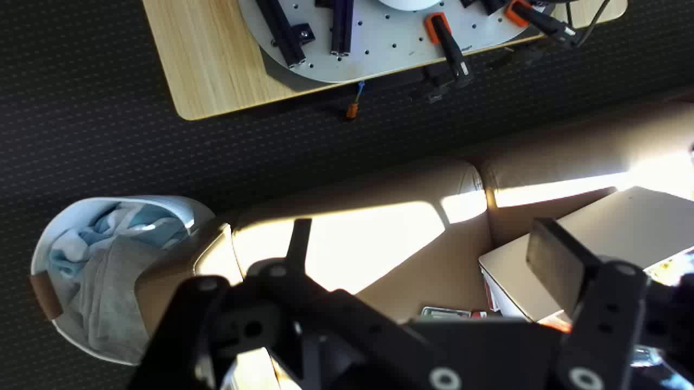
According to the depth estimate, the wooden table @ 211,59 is 53.0cm from the camera.
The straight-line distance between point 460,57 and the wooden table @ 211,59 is 33.5cm.
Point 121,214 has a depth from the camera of 101.0cm.
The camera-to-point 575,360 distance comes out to 7.4cm.
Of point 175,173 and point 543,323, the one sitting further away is point 175,173.
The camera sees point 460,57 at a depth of 54.4cm.
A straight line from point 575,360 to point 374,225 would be 81.3cm long.
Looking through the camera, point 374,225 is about 88.7cm away.
